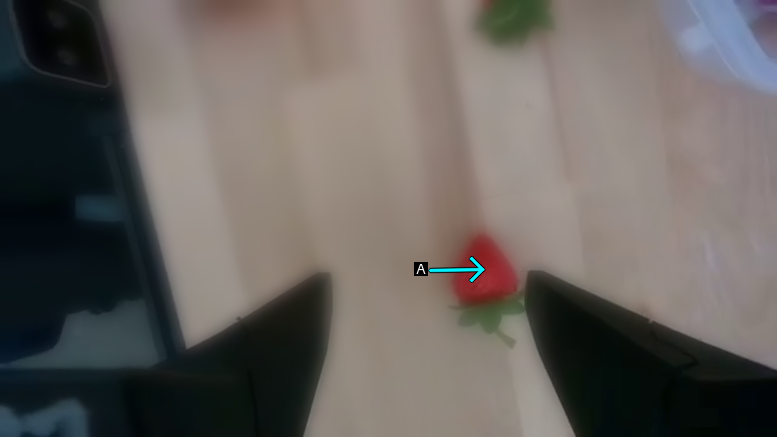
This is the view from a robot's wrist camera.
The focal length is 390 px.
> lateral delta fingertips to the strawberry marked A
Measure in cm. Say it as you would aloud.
three centimetres to the right
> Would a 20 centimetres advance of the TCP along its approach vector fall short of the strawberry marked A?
no
